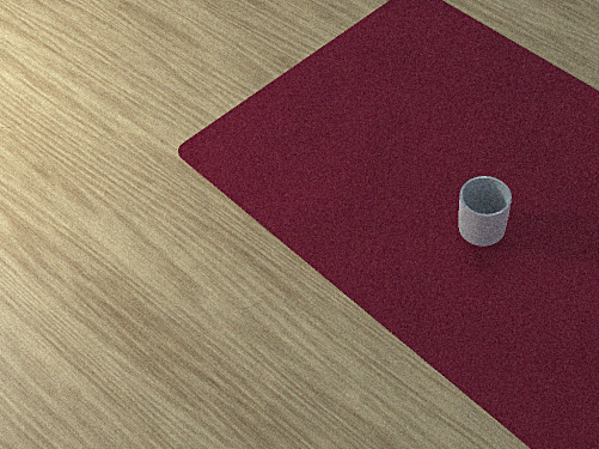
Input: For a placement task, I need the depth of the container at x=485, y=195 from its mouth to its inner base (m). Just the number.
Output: 0.042
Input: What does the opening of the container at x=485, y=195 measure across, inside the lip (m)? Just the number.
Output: 0.039
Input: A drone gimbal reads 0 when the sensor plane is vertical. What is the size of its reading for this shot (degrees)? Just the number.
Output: 52
